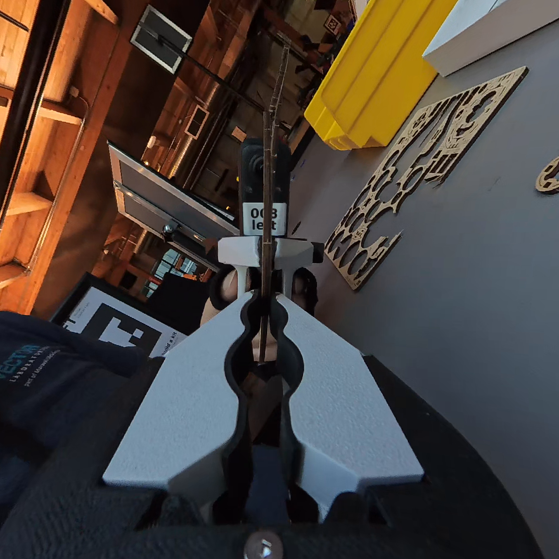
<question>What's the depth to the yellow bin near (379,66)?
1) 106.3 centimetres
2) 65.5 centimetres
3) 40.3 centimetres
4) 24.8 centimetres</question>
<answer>3) 40.3 centimetres</answer>
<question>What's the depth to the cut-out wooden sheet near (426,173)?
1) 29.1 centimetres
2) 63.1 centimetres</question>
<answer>1) 29.1 centimetres</answer>
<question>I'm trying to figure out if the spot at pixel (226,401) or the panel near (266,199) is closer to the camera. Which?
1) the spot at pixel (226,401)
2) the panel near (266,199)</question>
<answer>1) the spot at pixel (226,401)</answer>
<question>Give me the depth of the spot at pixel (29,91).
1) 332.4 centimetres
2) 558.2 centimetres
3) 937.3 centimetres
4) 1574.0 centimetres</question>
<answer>1) 332.4 centimetres</answer>
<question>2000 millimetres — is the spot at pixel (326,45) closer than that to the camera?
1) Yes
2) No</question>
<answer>2) No</answer>
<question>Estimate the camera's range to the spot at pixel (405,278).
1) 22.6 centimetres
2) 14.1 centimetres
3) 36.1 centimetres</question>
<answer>1) 22.6 centimetres</answer>
